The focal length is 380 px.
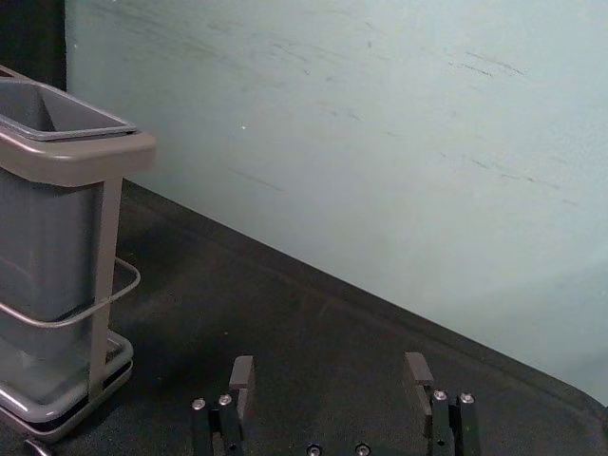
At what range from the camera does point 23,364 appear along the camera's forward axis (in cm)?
20.8

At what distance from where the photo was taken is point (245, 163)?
0.754m

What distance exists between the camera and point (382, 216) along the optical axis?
706 millimetres

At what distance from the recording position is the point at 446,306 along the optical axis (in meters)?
0.732

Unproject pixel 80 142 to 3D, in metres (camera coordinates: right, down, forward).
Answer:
(-0.084, -0.032, 0.139)

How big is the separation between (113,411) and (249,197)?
22.35 inches

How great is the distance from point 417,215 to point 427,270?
0.371 ft

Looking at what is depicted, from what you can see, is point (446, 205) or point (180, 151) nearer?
point (446, 205)

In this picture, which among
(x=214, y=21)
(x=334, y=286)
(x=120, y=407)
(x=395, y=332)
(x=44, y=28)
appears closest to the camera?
(x=120, y=407)

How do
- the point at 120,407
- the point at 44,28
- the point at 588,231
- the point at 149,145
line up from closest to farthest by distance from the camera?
the point at 149,145
the point at 120,407
the point at 588,231
the point at 44,28

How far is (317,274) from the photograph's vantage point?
0.423 metres

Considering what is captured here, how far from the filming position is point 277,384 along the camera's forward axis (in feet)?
0.974

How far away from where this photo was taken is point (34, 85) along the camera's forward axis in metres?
0.178

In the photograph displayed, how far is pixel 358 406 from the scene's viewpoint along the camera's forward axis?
0.303 meters

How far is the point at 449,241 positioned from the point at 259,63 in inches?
18.65

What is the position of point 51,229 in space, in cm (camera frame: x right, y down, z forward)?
(-10.1, 0.0, 14.9)

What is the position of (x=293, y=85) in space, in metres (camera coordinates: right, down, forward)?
(-0.019, -0.258, 0.669)

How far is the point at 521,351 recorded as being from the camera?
0.717m

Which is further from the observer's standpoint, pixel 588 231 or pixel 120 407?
pixel 588 231

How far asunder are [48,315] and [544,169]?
0.669 m

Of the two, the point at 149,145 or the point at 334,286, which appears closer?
the point at 149,145

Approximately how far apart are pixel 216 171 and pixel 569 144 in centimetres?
62.7

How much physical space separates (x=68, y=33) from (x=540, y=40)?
2.863 ft
